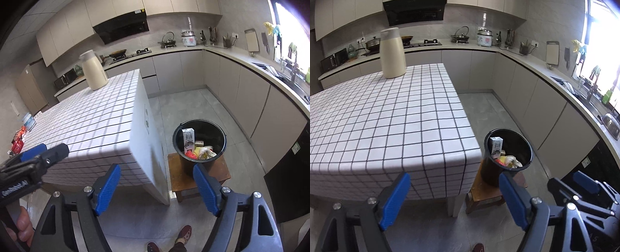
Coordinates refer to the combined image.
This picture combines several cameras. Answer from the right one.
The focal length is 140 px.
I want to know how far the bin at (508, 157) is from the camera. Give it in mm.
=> About 604 millimetres
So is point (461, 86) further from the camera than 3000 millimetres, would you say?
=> No
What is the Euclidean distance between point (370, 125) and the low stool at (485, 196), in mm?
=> About 613 millimetres
